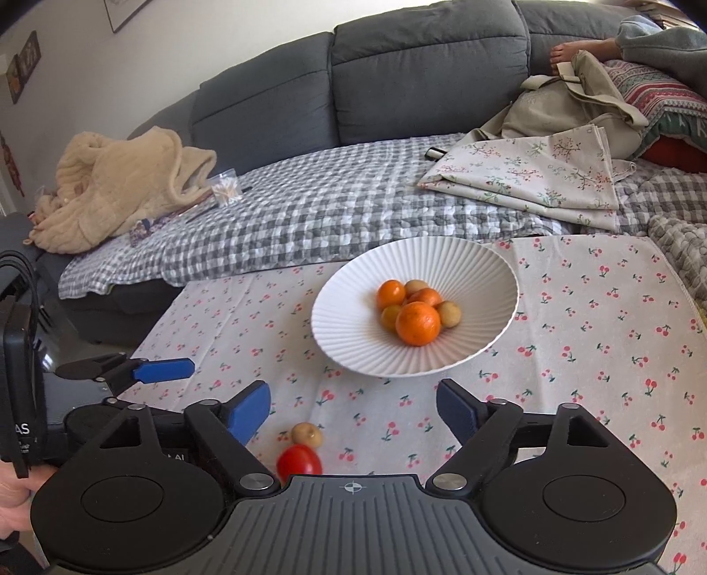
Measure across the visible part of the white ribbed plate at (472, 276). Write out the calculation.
Physical size ≈ 20.9 cm
Edges: (311, 323), (518, 290)
Size in pixels = sqrt((518 - 311)^2 + (323 - 290)^2) = 210 px
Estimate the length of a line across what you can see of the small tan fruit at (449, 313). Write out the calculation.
Physical size ≈ 2.6 cm
Edges: (445, 301), (454, 326)
Size in pixels = sqrt((454 - 445)^2 + (326 - 301)^2) = 27 px
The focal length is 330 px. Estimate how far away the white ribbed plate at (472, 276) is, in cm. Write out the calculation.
Depth = focal length * physical size / size in pixels = 330 * 20.9 / 210 = 32.8 cm
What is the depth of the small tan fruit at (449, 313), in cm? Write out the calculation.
Depth = focal length * physical size / size in pixels = 330 * 2.6 / 27 = 31.8 cm
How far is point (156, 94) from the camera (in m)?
1.139
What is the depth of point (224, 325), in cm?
46.1
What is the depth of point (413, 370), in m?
0.258
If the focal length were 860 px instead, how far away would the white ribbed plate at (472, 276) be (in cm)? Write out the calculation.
Depth = focal length * physical size / size in pixels = 860 * 20.9 / 210 = 85.6 cm
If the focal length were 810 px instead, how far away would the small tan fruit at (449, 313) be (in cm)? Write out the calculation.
Depth = focal length * physical size / size in pixels = 810 * 2.6 / 27 = 78.0 cm
